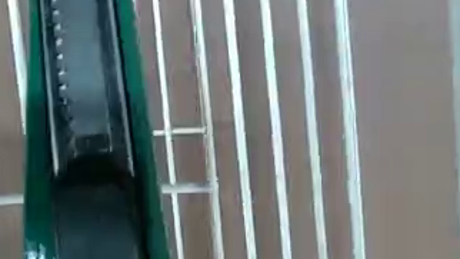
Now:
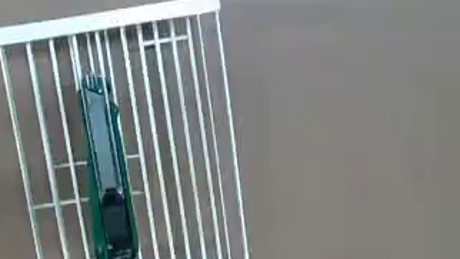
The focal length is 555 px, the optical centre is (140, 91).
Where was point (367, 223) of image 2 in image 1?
out of view
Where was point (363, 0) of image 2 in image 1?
out of view
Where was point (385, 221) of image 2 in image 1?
out of view
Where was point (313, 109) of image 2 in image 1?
out of view
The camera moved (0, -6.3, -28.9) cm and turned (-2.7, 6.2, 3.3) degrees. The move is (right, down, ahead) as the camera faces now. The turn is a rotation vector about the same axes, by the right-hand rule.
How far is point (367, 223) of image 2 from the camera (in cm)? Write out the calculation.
Match in image 1: out of view, so can't triangulate
Depth ≈ 62.9 cm
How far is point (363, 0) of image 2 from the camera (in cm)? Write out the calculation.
Match in image 1: out of view, so can't triangulate
Depth ≈ 59.7 cm
